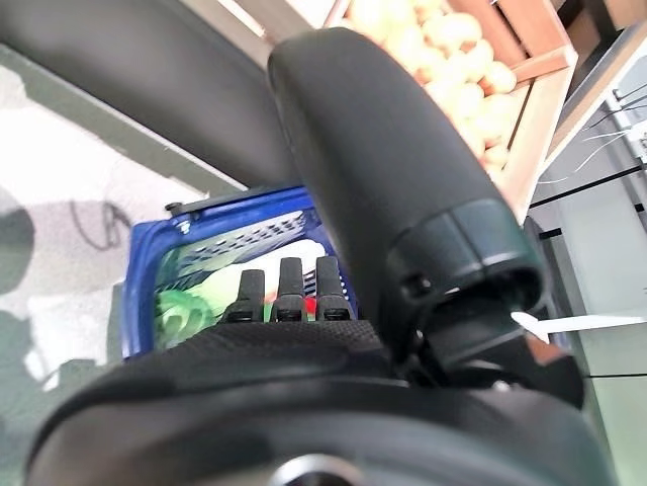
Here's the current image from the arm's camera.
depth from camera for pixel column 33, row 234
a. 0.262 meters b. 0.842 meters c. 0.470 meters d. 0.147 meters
c
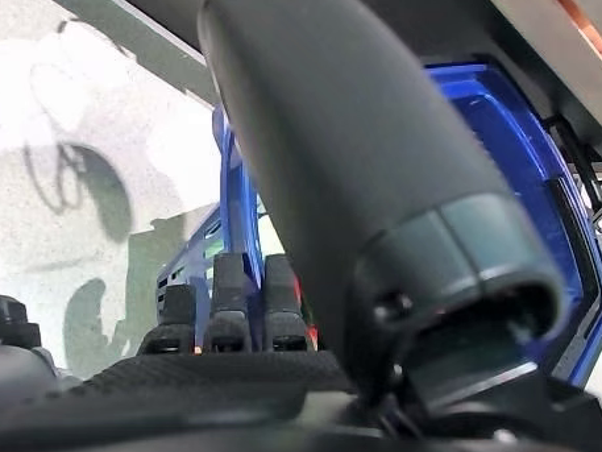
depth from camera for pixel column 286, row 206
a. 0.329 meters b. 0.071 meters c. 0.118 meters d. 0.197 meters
b
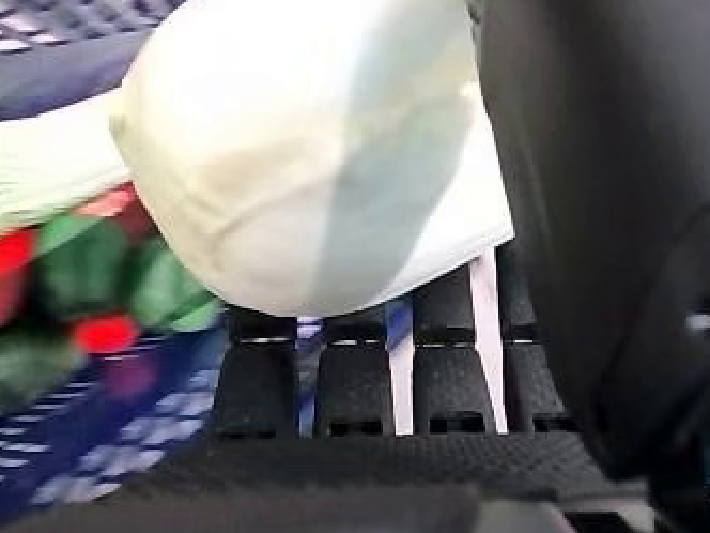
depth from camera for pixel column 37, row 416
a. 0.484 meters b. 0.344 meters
a
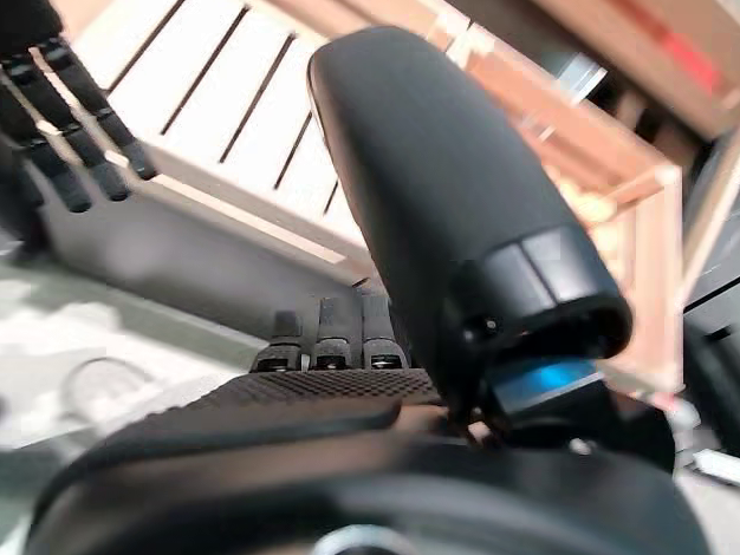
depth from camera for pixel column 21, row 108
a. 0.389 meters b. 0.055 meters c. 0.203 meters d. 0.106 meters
c
